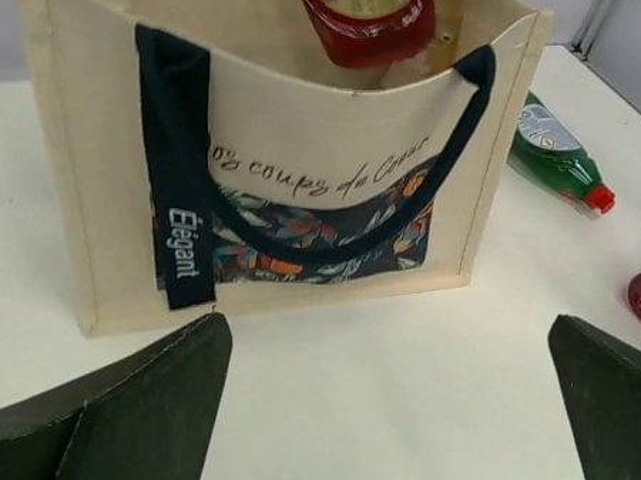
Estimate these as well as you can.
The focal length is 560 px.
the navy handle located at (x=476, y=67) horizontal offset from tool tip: 4.5 centimetres right.
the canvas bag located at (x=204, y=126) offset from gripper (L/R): 10.9 centimetres left.
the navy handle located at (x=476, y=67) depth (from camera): 33.1 centimetres.
